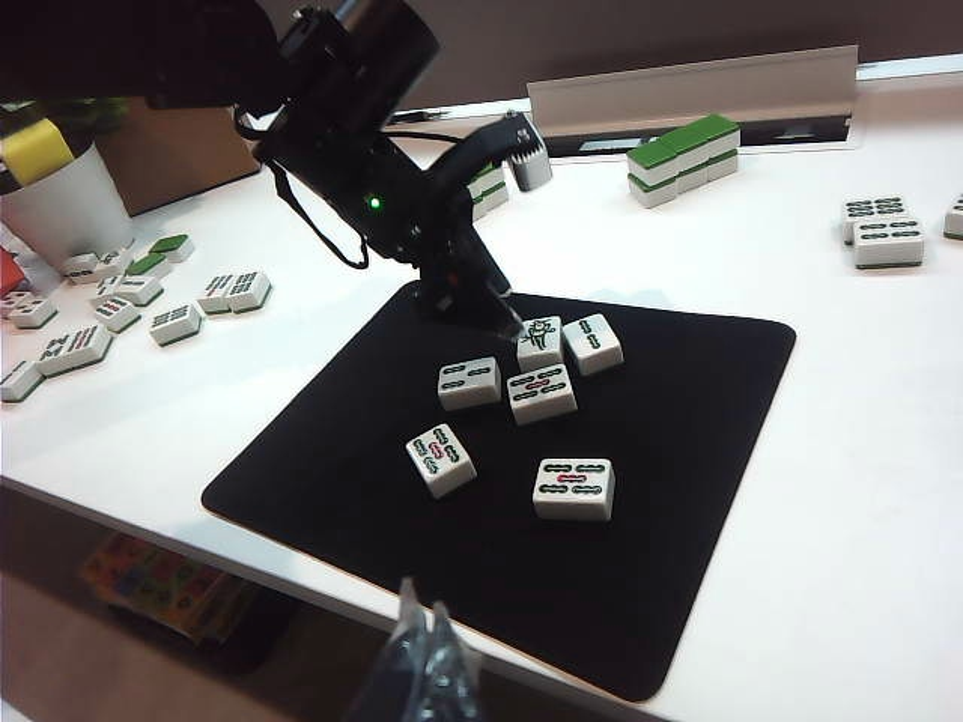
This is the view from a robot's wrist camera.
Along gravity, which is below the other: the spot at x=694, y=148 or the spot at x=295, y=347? The spot at x=295, y=347.
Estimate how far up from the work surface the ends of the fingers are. 25.4 centimetres.
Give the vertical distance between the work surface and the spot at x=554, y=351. 2.4 centimetres.
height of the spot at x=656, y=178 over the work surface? 2.5 centimetres.
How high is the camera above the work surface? 33.8 centimetres.
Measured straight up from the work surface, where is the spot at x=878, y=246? 2.0 centimetres.
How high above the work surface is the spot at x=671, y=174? 2.3 centimetres.
